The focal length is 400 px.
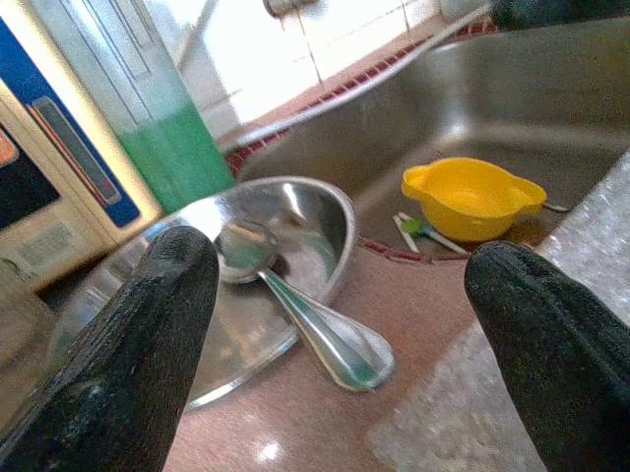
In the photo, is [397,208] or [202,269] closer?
[202,269]

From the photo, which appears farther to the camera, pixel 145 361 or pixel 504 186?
pixel 504 186

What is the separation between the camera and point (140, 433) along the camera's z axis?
0.063 m

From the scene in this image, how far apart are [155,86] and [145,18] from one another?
1.59 inches

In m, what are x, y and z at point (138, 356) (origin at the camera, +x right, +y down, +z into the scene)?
(-0.028, 0.019, 0.062)

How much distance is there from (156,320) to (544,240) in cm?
14.6

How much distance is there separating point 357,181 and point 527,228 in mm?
201

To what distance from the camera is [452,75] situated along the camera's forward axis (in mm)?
535

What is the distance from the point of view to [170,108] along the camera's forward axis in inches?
10.37

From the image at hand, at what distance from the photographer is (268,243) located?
232 mm

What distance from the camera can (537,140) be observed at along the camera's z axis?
0.505 meters

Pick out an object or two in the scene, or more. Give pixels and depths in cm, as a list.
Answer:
- yellow bowl (471,196): 42.9 cm
- spoon (294,316): 14.3 cm

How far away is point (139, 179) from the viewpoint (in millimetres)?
272

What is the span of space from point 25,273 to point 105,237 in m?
0.050

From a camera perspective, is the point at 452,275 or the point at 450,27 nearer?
the point at 452,275

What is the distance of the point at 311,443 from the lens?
139 mm

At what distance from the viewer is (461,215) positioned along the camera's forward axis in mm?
392

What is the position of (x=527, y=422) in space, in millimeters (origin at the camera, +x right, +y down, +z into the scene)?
(41, 37, 77)
